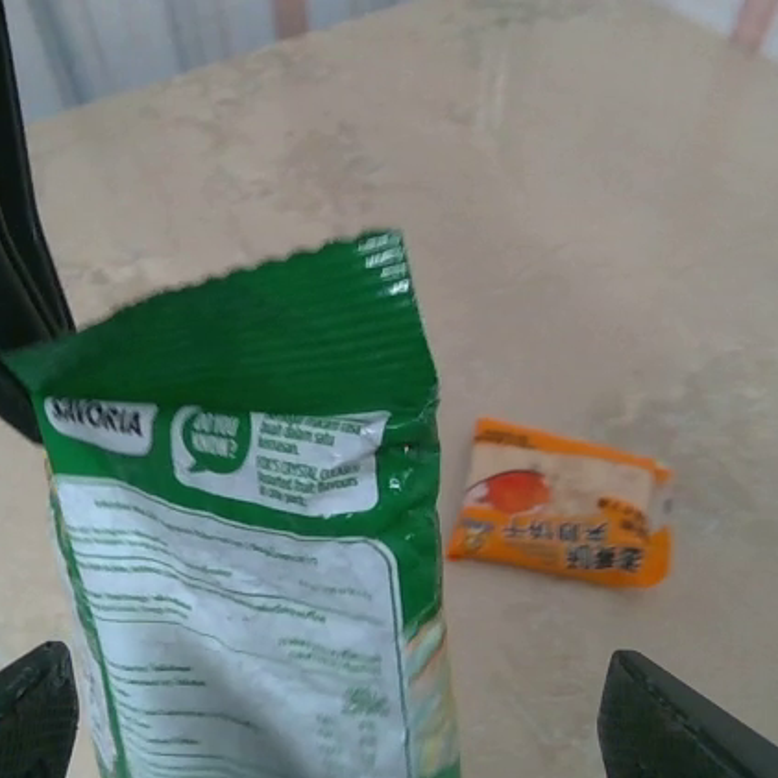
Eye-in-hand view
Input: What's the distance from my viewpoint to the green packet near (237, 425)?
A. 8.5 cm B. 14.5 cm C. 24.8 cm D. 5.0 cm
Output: A. 8.5 cm
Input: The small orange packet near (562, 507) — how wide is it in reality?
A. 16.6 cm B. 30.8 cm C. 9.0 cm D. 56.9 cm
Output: C. 9.0 cm
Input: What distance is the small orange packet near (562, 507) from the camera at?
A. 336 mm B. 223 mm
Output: A. 336 mm
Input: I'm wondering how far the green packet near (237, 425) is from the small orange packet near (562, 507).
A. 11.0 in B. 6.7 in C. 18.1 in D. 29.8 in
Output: A. 11.0 in
